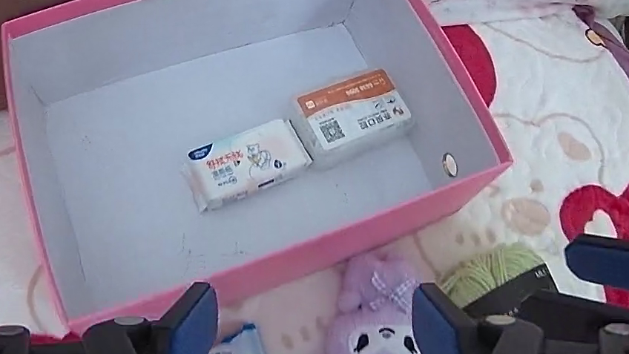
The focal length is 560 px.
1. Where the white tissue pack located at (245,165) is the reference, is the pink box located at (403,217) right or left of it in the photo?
right
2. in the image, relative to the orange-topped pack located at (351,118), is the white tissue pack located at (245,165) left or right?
left
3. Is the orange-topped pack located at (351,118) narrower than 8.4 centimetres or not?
yes
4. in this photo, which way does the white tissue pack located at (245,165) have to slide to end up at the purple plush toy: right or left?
right
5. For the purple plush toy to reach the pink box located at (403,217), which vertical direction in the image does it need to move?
up
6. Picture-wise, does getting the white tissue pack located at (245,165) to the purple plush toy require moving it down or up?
down
